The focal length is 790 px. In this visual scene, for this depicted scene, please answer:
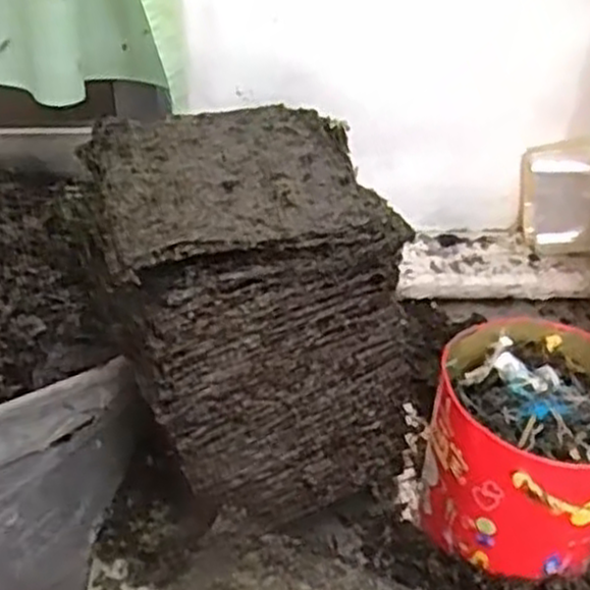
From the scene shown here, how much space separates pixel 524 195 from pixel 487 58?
7.46 inches

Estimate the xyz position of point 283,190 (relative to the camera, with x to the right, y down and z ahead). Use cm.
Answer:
(-0.9, -8.1, 60.6)

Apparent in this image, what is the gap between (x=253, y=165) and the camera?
63.1cm

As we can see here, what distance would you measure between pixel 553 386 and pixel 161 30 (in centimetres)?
53.0

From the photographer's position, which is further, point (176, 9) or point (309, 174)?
point (176, 9)

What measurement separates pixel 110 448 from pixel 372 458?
0.26 metres

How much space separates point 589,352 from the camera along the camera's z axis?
746 millimetres

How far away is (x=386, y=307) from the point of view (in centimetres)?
63.0

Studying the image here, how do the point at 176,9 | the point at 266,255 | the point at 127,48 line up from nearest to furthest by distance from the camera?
the point at 266,255 → the point at 176,9 → the point at 127,48

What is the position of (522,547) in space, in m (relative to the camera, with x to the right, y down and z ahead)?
(0.193, 0.215, 0.699)

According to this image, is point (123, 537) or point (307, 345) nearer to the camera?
point (307, 345)

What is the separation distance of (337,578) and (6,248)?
0.42 meters

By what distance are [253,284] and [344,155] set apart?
0.17 metres

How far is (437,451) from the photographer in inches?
28.48

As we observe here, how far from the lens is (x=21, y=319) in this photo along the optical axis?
28.85 inches

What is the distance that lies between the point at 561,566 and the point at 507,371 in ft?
0.56

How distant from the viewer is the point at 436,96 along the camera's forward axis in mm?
1008

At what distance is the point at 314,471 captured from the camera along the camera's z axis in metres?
0.72

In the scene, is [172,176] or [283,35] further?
[283,35]

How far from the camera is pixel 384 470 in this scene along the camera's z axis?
785mm

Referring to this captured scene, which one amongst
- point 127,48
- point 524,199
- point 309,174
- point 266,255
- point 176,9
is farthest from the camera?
point 524,199

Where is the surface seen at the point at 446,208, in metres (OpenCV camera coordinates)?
(0.210, -0.121, 1.096)

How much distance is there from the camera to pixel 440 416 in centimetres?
70.3
